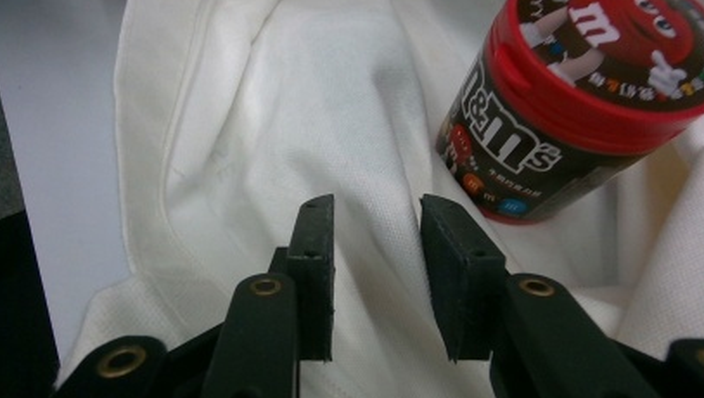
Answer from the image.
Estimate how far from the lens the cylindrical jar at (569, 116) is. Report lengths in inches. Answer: 4.0
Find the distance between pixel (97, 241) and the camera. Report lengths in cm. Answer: 14.5
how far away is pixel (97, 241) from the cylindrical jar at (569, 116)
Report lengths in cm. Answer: 16.9
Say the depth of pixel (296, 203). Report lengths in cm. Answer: 11.4
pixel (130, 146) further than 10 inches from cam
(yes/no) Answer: no
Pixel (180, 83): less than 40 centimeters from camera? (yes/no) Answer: yes
